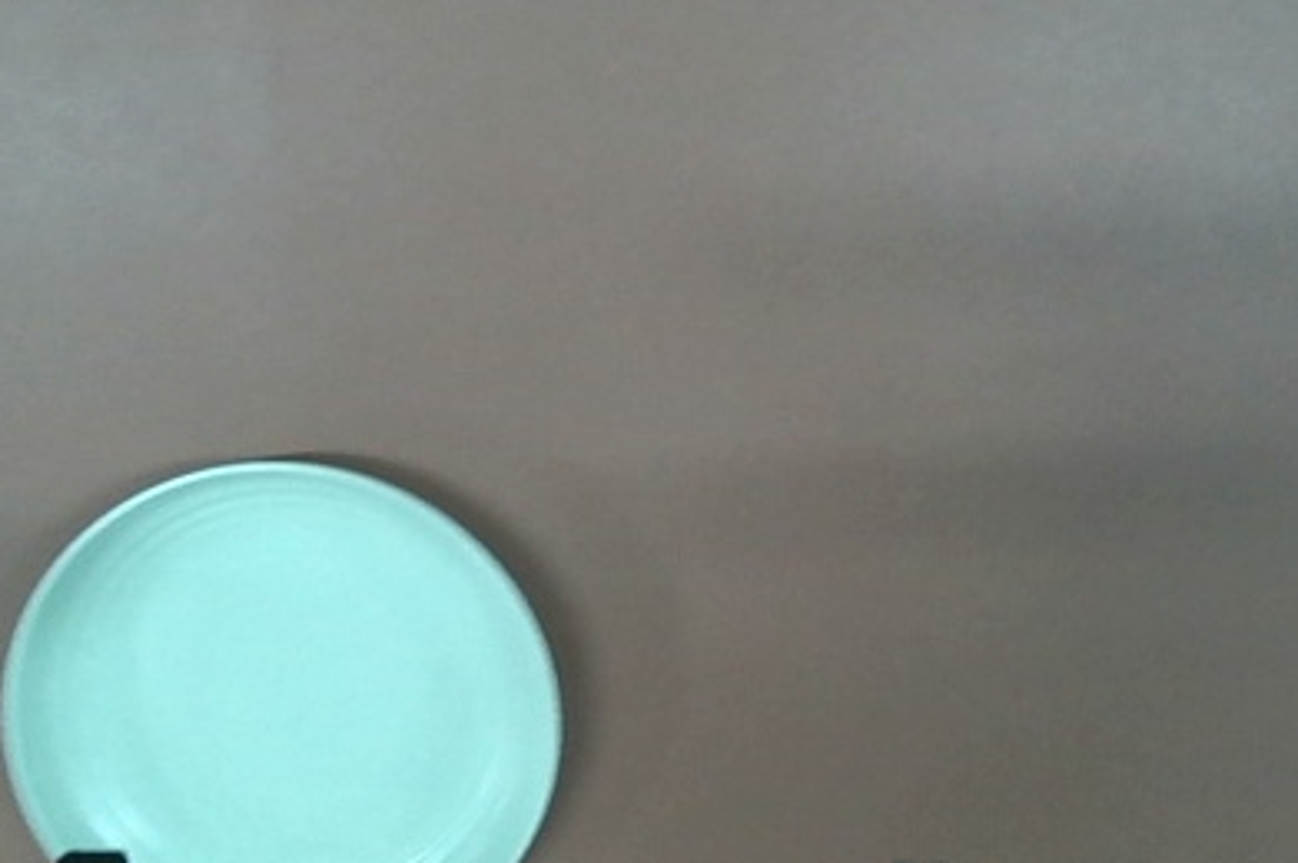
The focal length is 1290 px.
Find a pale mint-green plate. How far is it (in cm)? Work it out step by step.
Location: (277, 685)
Endpoints: (4, 718), (559, 718)
Span in pixels = 559 - 4 = 555 px
Real span ≈ 20.0 cm
Depth = focal length * real span / span in pixels = 1290 * 20.0 / 555 = 46.5 cm
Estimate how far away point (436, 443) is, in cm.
47.2
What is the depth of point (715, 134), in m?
0.454
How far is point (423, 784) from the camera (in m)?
0.491
